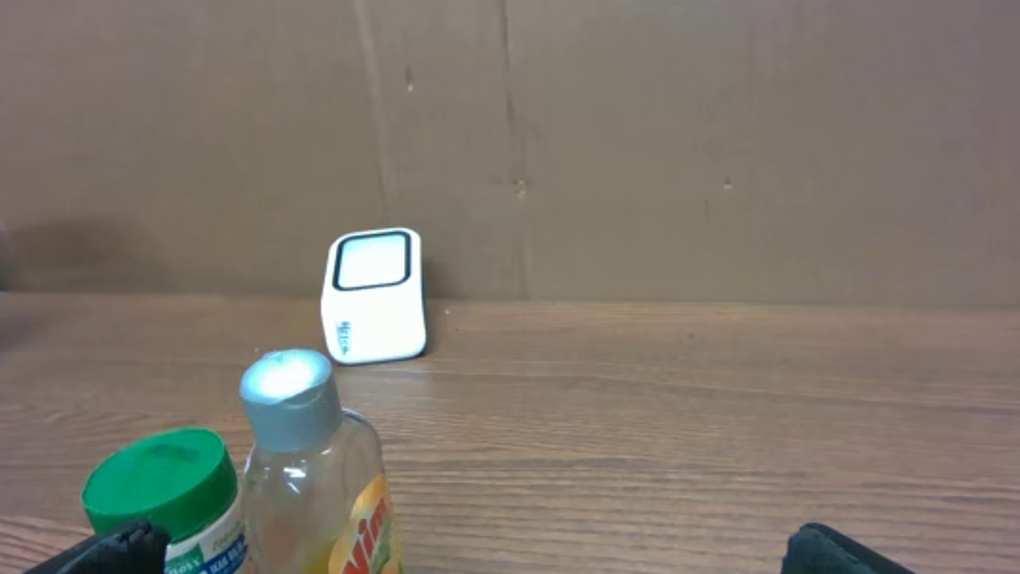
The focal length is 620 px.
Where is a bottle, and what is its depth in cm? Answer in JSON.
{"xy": [316, 493], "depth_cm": 21.2}
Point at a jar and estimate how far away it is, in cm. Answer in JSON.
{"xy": [164, 481], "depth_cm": 29.0}
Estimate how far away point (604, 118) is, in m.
0.56
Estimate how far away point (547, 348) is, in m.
0.55
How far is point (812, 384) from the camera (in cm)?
45.6
